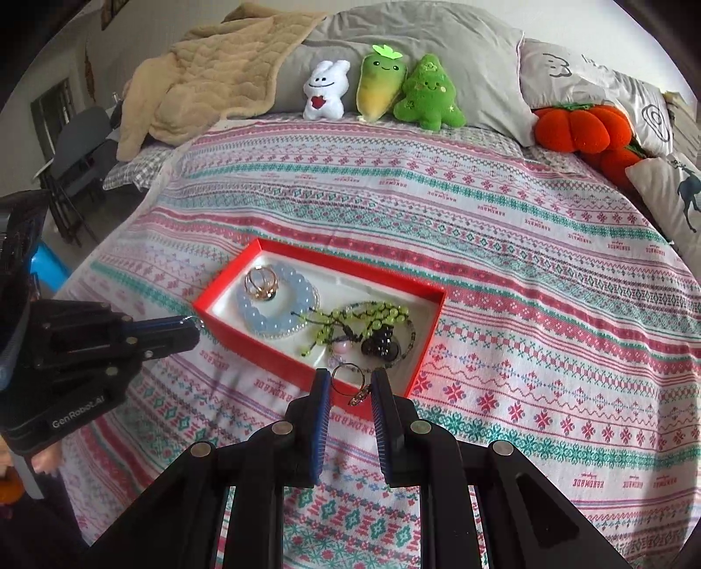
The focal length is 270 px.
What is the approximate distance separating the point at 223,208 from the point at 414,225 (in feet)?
0.909

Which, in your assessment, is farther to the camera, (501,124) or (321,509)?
(501,124)

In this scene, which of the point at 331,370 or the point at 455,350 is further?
the point at 455,350

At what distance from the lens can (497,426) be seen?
16.9 centimetres

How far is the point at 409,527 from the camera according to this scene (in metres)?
0.132

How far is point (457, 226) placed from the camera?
307 mm

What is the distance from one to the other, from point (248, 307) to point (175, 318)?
6.5 centimetres

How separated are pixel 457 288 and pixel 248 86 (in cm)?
85.7

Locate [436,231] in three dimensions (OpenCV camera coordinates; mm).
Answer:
(98, -88, 294)

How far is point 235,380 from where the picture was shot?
0.214 m

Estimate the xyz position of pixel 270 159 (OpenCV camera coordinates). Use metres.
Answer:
(-0.151, -0.274, 0.429)

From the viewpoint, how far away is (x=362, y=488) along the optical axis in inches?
6.15

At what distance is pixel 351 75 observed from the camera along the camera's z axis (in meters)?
0.496

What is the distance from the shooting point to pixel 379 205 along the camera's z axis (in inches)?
12.92

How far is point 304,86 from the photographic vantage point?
0.526 m

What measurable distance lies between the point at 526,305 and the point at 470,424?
0.132m

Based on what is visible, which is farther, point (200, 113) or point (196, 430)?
point (200, 113)
